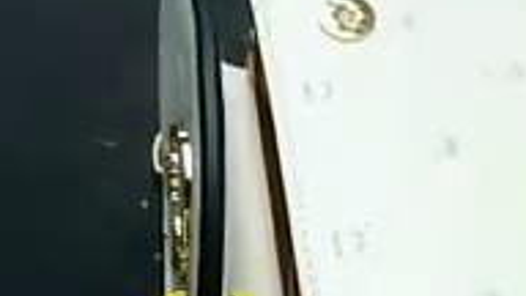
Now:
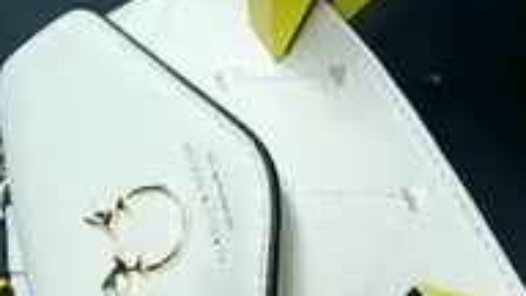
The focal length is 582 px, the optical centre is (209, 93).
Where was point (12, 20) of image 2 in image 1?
out of view
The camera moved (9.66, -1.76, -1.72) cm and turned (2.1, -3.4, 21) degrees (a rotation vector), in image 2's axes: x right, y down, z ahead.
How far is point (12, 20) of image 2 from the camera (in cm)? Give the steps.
In image 1: out of view, so can't triangulate
Depth ~ 31.4 cm
